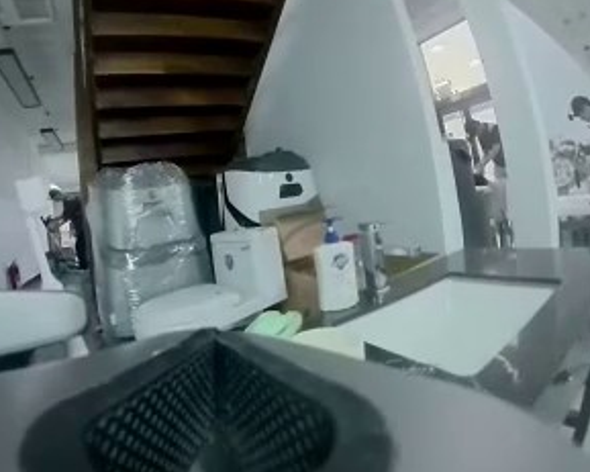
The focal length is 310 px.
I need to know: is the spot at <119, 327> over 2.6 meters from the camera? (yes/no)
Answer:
No.
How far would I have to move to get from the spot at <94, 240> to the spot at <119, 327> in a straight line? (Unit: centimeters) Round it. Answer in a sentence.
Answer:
The spot at <94, 240> and the spot at <119, 327> sit about 48 centimeters from each other.
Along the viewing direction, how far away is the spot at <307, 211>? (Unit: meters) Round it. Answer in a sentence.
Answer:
Seen from the camera, the spot at <307, 211> lies at a depth of 1.54 meters.
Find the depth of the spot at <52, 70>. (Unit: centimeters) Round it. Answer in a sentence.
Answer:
The estimated depth of the spot at <52, 70> from the camera is 217 centimeters.
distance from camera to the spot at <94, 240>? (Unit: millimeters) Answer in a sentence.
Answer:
The camera is separated from the spot at <94, 240> by 1400 millimeters.
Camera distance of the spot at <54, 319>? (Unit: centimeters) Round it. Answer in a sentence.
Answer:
The range from the camera to the spot at <54, 319> is 13 centimeters.
